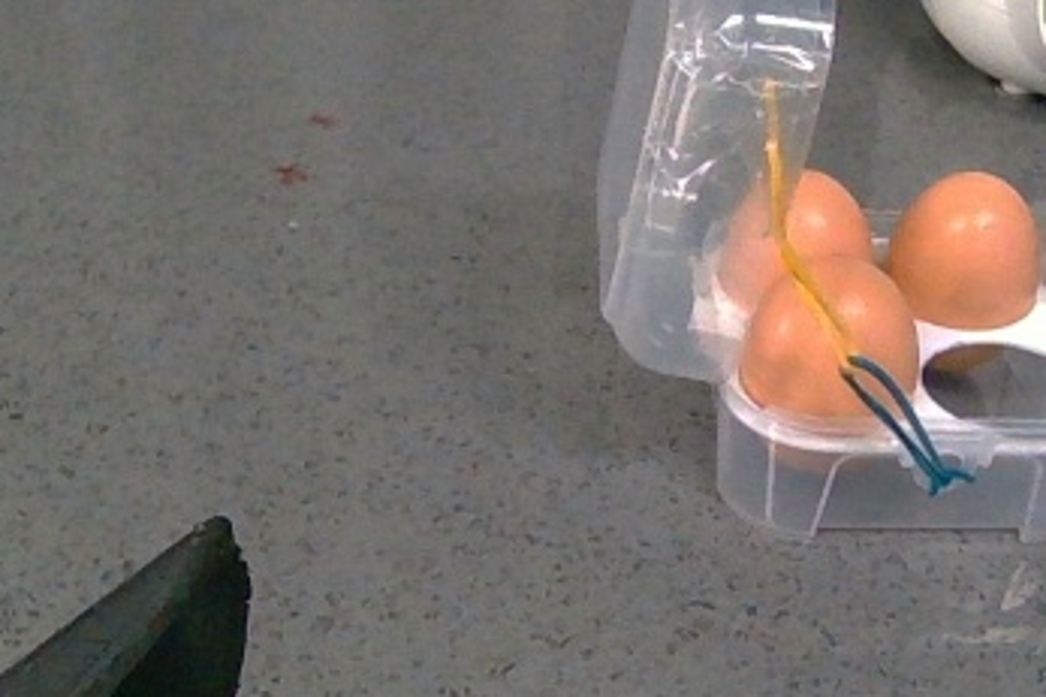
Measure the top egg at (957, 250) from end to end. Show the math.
Physical size ≈ 3.9 cm
Edges: (890, 250), (1041, 250)
Size in pixels = 1041 - 890 = 151 px
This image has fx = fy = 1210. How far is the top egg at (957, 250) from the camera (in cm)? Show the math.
Depth = focal length · physical size / size in pixels = 1210 · 3.9 / 151 = 31.3 cm
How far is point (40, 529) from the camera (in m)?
0.282
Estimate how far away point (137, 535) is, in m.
0.282
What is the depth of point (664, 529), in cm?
29.2
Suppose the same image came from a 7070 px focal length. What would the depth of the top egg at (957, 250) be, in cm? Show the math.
Depth = focal length · physical size / size in pixels = 7070 · 3.9 / 151 = 182.6 cm
